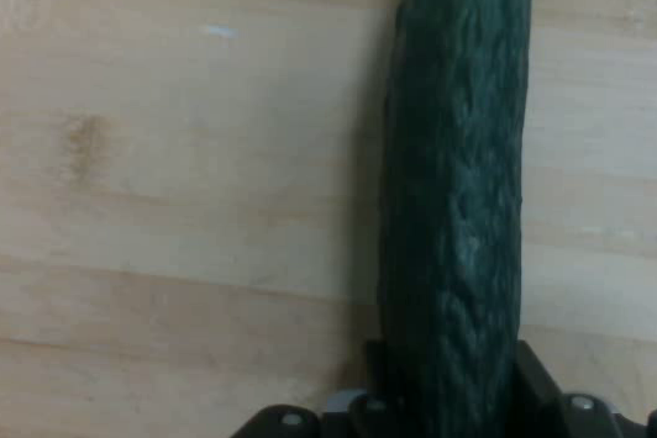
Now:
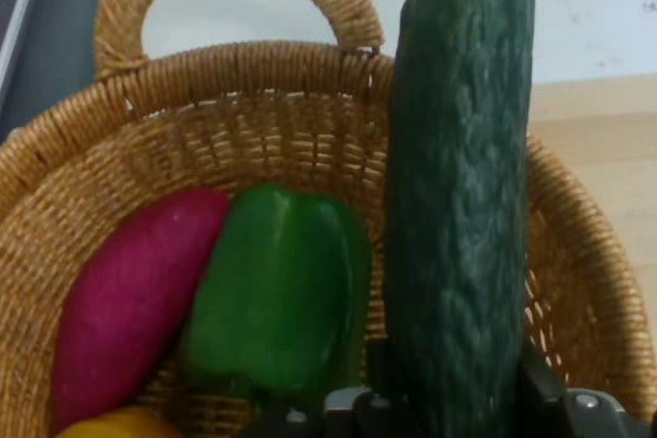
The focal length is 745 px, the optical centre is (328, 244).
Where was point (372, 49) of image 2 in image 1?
out of view
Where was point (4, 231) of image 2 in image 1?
out of view
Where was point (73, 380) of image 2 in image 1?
out of view
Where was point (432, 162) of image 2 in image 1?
moved
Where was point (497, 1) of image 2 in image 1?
moved
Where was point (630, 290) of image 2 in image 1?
out of view
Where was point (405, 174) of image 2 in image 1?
moved
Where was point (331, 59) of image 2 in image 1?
out of view
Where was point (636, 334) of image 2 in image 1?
out of view
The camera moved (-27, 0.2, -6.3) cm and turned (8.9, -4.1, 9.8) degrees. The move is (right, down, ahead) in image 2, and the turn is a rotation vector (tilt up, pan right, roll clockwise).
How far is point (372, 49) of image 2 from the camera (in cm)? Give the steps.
Same point in image 1: out of view, so can't triangulate
Depth by eye ≈ 27.0 cm
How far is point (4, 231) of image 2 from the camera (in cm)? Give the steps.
Same point in image 1: out of view, so can't triangulate
Depth by eye ≈ 28.7 cm
